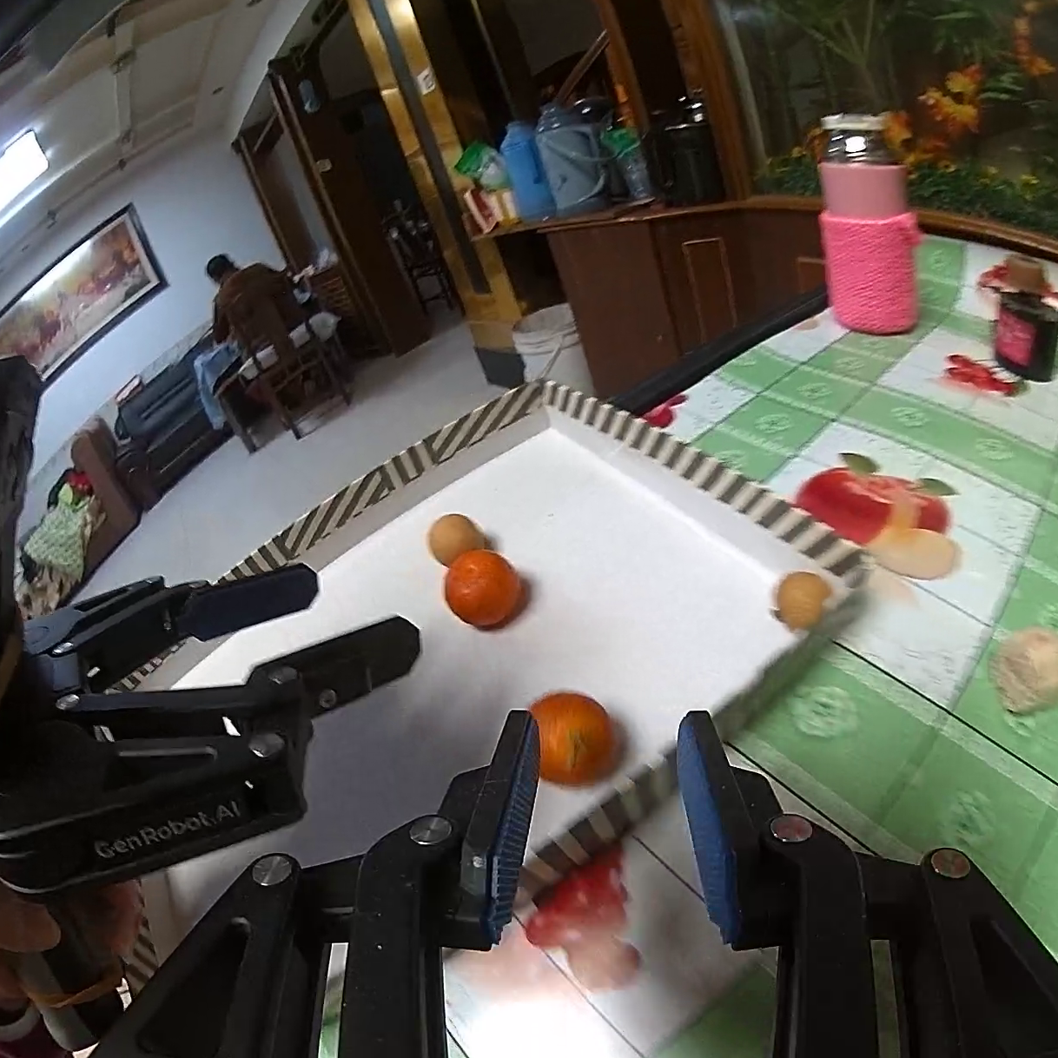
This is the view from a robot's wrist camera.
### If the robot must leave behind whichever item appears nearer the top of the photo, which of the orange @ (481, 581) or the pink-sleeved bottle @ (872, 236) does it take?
the orange

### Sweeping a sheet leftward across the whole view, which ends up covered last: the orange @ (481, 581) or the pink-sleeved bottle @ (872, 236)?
the orange

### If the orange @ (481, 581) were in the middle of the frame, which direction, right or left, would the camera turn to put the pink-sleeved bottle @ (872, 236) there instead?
right

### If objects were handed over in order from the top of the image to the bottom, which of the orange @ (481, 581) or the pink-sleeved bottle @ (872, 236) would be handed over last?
the orange

